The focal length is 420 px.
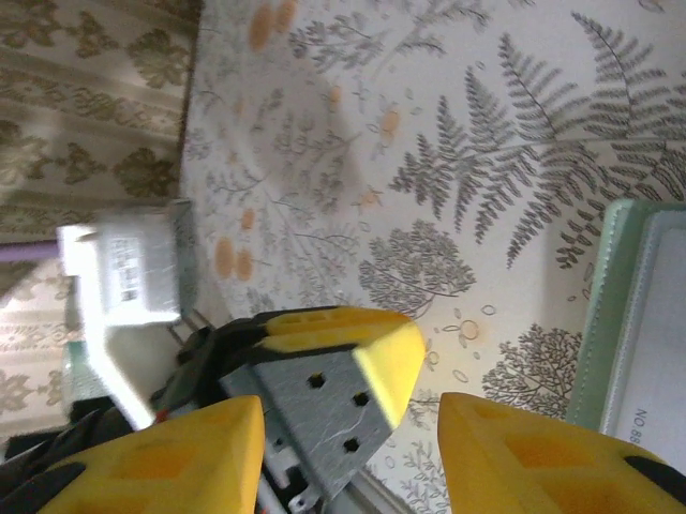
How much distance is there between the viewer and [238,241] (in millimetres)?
368

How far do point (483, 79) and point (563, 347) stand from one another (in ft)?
0.400

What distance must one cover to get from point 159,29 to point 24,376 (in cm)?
44.7

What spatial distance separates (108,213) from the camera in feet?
0.429

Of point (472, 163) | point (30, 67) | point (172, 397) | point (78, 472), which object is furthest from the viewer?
point (30, 67)

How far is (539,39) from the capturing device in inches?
6.75

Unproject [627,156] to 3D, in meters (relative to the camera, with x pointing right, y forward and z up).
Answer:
(0.100, 0.146, 0.035)

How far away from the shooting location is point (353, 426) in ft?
0.483

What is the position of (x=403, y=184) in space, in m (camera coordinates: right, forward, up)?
(0.031, 0.226, 0.039)

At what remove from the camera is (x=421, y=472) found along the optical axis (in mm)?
210

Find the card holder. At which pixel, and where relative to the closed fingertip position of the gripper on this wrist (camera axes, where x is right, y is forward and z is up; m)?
(632,311), offset (0.093, 0.043, 0.018)

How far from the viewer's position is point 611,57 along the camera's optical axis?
0.496ft

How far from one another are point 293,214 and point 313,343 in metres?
0.165

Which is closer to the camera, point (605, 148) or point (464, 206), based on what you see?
point (605, 148)

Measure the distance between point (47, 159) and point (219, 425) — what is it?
513mm

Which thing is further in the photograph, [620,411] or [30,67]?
[30,67]

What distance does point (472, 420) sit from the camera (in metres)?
0.076

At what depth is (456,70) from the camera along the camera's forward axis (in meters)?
0.202
